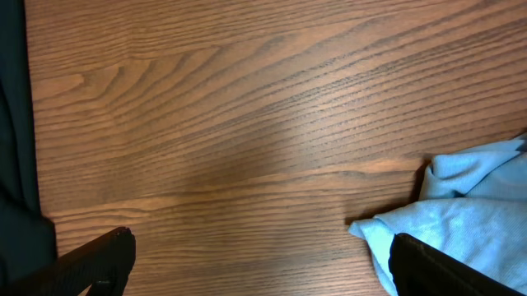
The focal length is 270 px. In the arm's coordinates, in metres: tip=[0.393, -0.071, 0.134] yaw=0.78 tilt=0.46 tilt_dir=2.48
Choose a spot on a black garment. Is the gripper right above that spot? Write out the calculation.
Black garment: pixel (28, 252)
Going straight down, the gripper lands at: (273, 187)
Error right in the image ≈ -0.220 m
Error up in the image ≈ -0.061 m
Image right, in the arm's axes = (cos(yaw), sin(yaw)) = (cos(0.78), sin(0.78)) = (0.711, 0.703)
Image up, in the arm's axes = (-sin(yaw), cos(yaw)) = (-0.703, 0.711)
Move = error right × image right + error up × image up = -0.220 × (0.711, 0.703) + (-0.061) × (-0.703, 0.711) = (-0.114, -0.198) m
Goal = tip + move = (0.393, -0.071) + (-0.114, -0.198) = (0.279, -0.269) m
Length of the move = √((-0.114)² + (-0.198)²) = 0.228 m
Lined up (within 0.02 m)? 0.228 ≥ 0.02, so no
